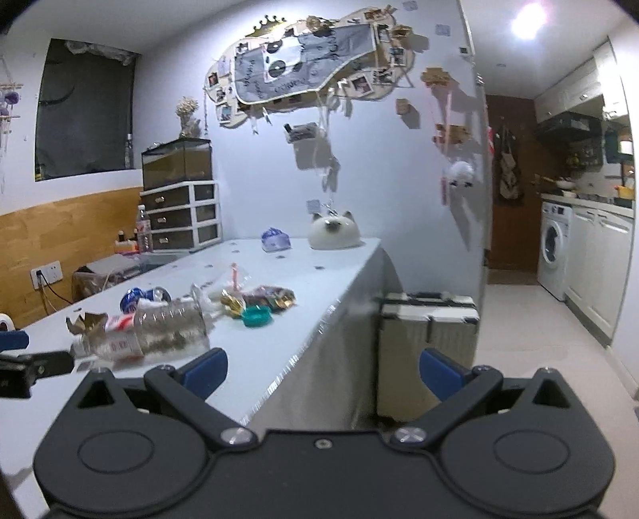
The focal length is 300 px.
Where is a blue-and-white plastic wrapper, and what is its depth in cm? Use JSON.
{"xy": [274, 240], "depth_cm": 101.6}
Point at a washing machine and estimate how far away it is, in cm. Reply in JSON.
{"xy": [555, 216], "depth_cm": 204.9}
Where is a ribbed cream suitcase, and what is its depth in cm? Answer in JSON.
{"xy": [415, 321], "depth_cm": 93.8}
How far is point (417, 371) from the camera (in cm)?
99.3
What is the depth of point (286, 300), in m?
0.537
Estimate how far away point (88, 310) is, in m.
0.570
